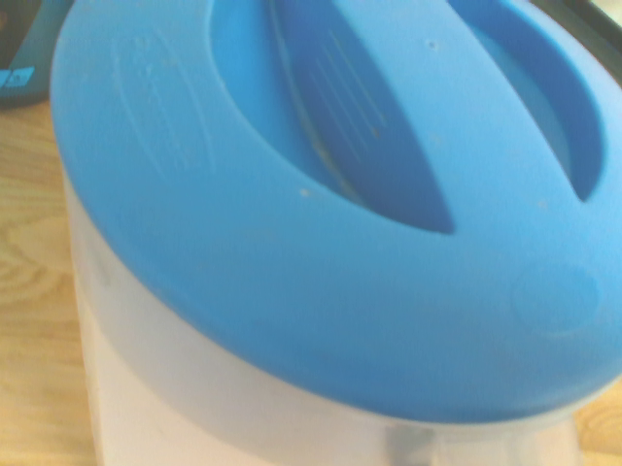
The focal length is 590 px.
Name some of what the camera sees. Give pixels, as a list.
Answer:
- blue lid [340,194]

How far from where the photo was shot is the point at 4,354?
0.28 meters
